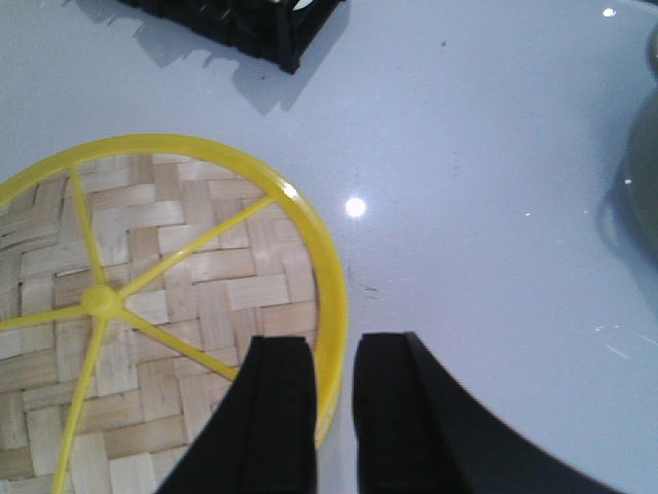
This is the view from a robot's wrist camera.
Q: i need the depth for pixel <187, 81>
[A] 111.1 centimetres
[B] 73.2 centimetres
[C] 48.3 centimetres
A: C
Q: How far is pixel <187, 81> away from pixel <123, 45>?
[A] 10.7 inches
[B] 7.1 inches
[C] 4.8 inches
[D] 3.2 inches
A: D
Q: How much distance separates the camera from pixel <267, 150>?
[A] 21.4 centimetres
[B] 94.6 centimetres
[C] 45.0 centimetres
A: C
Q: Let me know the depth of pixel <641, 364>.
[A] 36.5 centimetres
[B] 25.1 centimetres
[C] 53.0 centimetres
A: A
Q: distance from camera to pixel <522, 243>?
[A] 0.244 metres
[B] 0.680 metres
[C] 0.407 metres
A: C
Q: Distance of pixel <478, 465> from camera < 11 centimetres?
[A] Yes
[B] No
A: A
